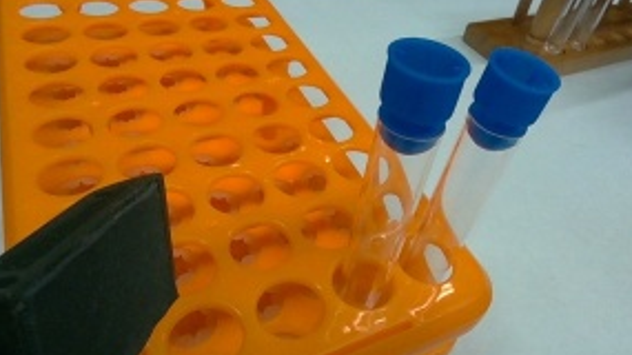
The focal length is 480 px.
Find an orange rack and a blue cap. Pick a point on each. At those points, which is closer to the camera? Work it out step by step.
Orange rack: at (162, 80), depth ~ 19.6 cm
Blue cap: at (429, 69), depth ~ 9.0 cm
Comparison: 9.0 < 19.6
Closer to the camera: blue cap
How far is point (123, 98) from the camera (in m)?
0.180
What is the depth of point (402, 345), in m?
0.131
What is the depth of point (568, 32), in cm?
35.3
